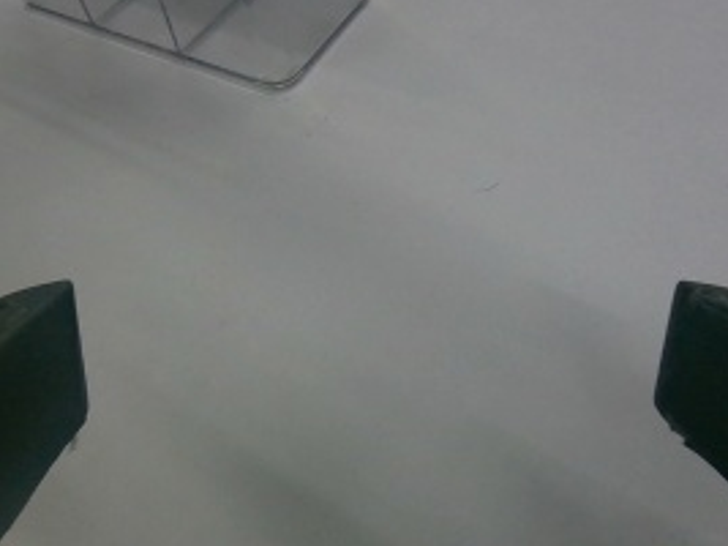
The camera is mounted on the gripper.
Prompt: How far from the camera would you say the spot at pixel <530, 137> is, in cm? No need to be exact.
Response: 17 centimeters.

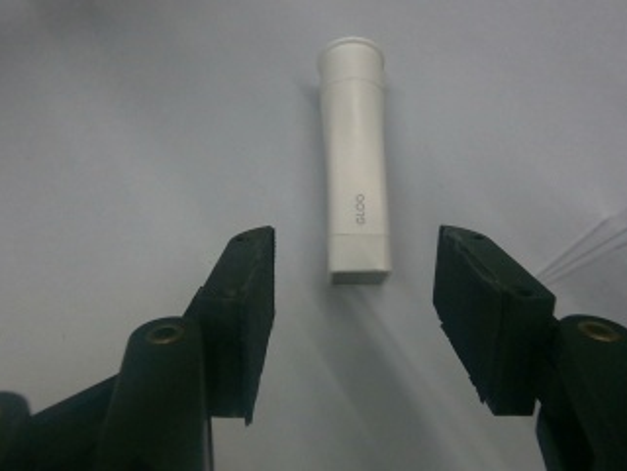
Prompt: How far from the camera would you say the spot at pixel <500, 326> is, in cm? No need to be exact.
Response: 7 centimeters.

